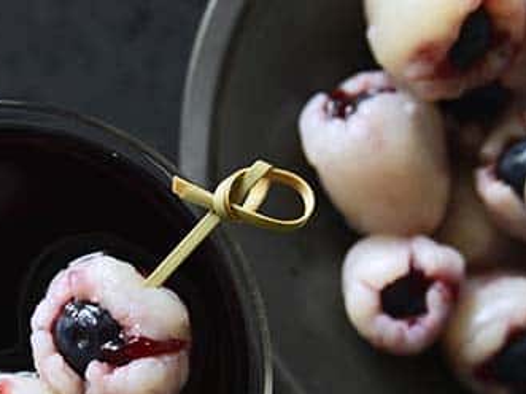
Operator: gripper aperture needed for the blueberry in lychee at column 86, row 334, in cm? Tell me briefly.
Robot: Somewhere near 1.3 cm.
